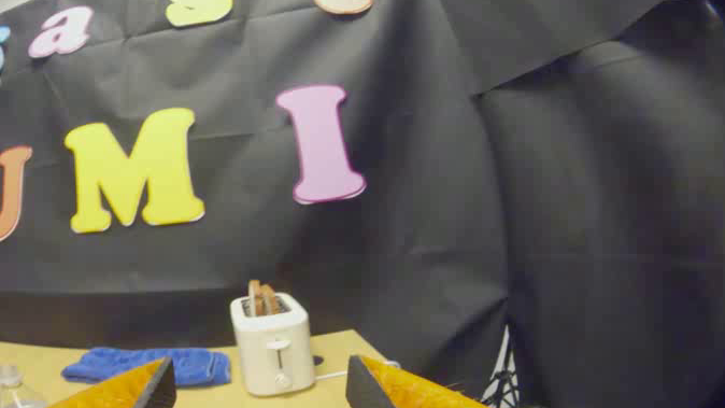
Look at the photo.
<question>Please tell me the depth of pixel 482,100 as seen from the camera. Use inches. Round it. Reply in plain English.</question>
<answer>Pixel 482,100 has a depth from the camera of 32 in.</answer>
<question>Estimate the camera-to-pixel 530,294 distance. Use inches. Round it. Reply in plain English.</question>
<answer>Pixel 530,294 sits 28 in from the camera.</answer>
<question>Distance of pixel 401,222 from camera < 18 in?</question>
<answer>No.</answer>
